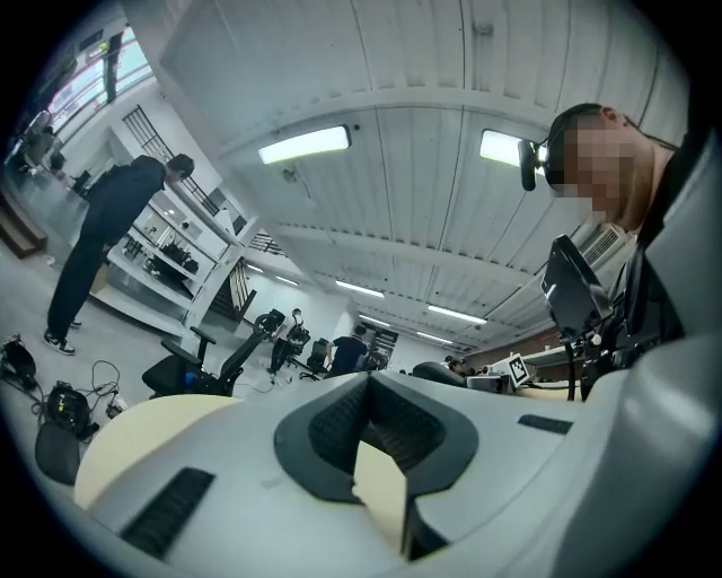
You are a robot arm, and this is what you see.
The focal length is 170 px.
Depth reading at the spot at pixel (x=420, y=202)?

1.83m.

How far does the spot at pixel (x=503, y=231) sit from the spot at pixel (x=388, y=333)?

4.82m.

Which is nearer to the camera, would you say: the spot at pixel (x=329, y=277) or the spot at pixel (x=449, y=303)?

The spot at pixel (x=449, y=303).

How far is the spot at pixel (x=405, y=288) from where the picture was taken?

3.97m.

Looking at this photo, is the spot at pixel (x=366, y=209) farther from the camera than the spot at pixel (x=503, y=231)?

Yes.

